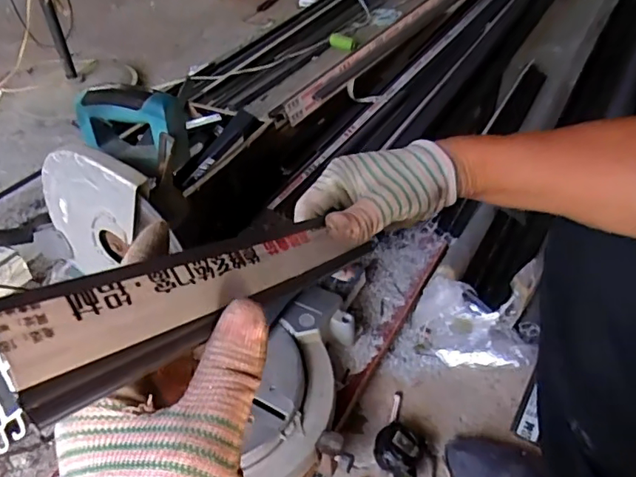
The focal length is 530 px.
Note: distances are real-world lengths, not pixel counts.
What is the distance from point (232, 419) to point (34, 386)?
0.086 meters

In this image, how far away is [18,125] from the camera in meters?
1.502

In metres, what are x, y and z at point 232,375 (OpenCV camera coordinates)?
(-0.037, 0.058, 0.224)

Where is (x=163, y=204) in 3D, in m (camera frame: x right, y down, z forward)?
(-0.216, -0.047, 0.719)

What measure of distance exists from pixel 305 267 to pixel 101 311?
0.534 ft

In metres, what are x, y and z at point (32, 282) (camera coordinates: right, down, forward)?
(-0.586, 0.092, 1.031)

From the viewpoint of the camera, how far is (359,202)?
0.423 metres

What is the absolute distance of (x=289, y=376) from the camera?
782 millimetres

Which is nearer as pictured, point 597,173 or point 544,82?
point 597,173

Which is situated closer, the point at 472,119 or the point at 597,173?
the point at 597,173

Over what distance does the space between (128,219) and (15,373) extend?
1.595 feet

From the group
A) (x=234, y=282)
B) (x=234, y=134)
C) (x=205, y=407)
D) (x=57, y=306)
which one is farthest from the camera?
(x=234, y=134)

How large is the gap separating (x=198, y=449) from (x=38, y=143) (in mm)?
1482

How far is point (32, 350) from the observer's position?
0.519 ft

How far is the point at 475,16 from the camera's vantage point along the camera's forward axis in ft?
6.624

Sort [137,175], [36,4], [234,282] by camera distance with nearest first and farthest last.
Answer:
[234,282]
[137,175]
[36,4]

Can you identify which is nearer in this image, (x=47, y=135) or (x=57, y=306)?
(x=57, y=306)

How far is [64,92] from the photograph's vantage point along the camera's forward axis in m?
1.594

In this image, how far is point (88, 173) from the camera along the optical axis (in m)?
0.590

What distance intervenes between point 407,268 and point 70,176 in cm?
65.3

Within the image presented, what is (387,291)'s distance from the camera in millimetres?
1020

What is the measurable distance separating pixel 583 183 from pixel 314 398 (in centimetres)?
50.1

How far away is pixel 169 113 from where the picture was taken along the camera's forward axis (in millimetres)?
605
